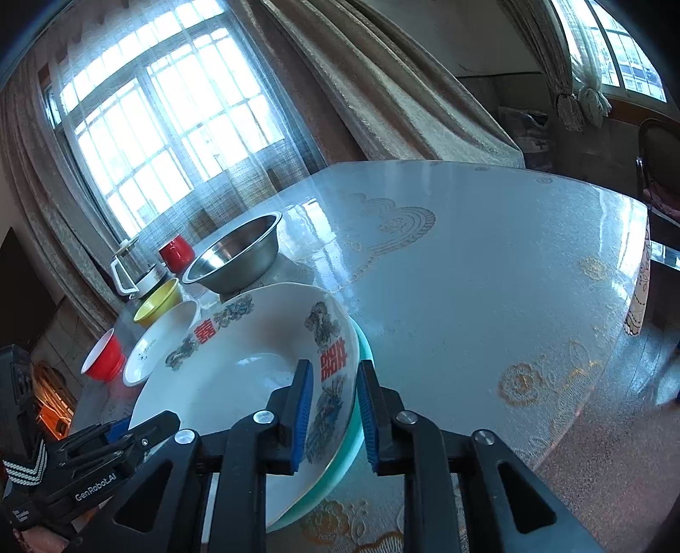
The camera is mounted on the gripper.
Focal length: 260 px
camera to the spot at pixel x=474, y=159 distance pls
97.5 cm
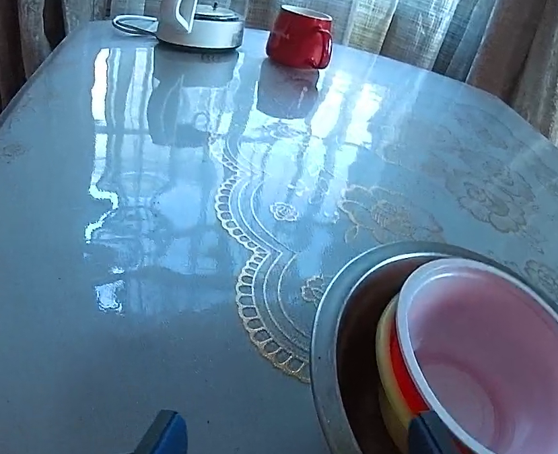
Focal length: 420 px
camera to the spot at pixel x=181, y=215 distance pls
26.4 cm
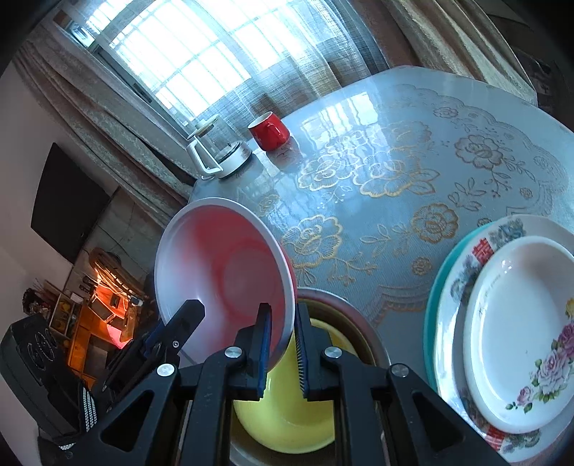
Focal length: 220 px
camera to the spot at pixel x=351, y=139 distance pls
37.5 cm
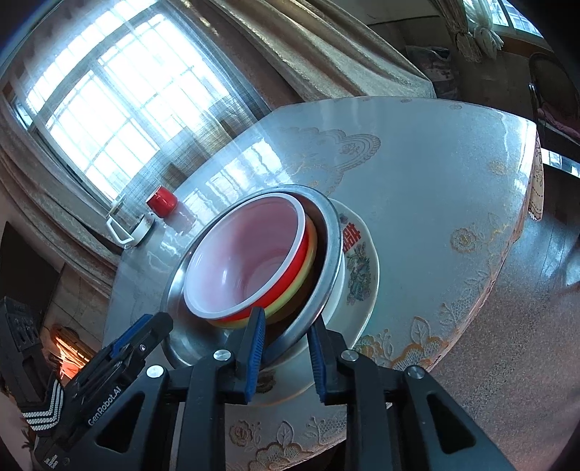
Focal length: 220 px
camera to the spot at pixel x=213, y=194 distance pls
50.9 cm
